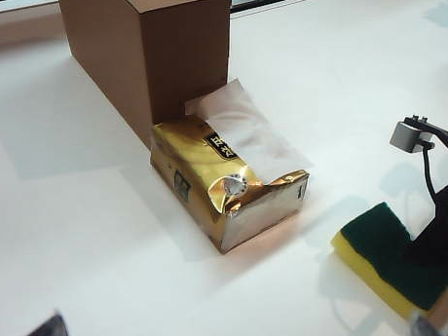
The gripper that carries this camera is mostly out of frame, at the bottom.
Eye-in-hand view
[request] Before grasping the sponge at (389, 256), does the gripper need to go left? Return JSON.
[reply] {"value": false}
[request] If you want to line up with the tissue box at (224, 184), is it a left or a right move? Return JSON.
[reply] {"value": "left"}
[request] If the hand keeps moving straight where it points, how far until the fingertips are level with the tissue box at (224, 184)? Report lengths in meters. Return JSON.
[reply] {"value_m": 0.265}
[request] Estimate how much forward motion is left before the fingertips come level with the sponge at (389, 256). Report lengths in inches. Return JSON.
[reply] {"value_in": 9.6}
